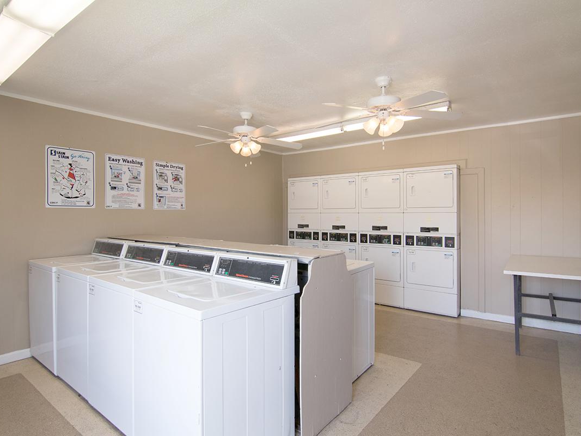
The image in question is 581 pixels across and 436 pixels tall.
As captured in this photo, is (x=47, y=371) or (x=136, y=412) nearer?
(x=136, y=412)

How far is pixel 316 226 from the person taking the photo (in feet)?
18.3

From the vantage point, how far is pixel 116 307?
2039 mm

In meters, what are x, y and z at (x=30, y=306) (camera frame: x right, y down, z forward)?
(-2.48, 0.84, 3.20)

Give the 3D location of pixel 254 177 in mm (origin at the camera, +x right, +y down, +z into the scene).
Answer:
(-611, -695, 5667)

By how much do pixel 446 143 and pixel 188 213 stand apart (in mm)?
3743

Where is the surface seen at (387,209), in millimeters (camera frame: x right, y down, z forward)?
(1423, -125, 4821)

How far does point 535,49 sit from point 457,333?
294 cm

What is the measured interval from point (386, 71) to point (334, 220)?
2.99 meters

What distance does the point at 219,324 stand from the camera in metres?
1.55

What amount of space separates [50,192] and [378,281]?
4.24 meters

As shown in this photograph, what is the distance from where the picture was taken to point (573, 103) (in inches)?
135

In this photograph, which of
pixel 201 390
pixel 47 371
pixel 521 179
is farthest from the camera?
pixel 521 179

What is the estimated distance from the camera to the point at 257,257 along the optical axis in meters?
2.08

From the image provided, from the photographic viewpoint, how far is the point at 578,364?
3.00m

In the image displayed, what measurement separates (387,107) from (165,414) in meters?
2.56

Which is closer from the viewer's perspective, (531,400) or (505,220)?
(531,400)

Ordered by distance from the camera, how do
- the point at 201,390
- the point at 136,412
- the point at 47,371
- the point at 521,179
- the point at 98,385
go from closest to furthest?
the point at 201,390, the point at 136,412, the point at 98,385, the point at 47,371, the point at 521,179

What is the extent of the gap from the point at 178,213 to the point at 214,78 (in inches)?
88.0

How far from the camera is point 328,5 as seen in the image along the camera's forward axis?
182 cm

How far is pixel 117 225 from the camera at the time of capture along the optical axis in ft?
12.9

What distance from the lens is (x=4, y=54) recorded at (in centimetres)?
222

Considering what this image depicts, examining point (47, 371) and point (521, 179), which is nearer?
point (47, 371)
